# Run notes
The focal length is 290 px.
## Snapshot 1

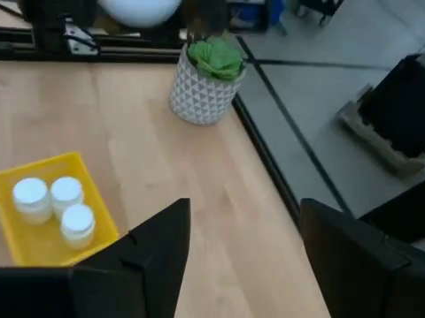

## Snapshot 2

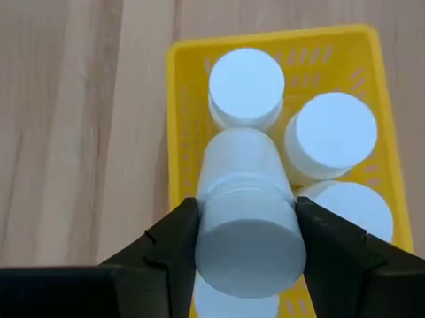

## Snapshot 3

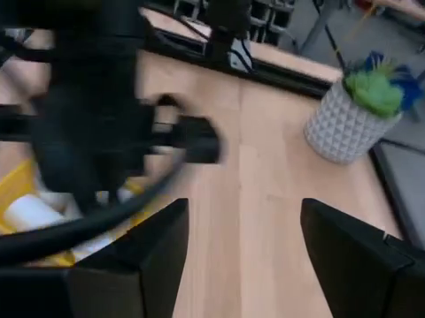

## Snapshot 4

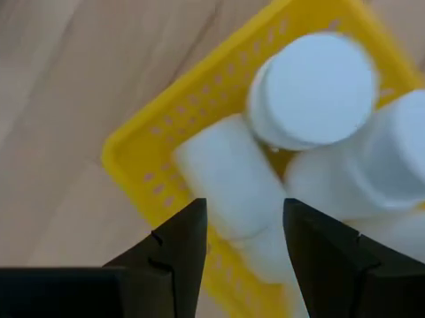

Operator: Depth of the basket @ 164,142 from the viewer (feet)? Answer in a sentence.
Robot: Its depth is about 0.5 feet.
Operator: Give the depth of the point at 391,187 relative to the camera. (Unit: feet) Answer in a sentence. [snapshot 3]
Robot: The depth is 1.8 feet.
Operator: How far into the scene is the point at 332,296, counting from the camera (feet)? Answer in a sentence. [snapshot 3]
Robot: Its depth is about 0.3 feet.
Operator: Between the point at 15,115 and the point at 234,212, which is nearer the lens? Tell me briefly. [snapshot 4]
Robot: Closer: the point at 234,212
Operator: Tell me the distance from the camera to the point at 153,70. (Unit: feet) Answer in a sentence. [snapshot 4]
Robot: I'd say 0.5 feet.
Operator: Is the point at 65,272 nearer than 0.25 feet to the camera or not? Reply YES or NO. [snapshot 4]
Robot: YES
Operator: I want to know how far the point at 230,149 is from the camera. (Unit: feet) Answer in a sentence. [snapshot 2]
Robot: Its depth is about 0.4 feet.
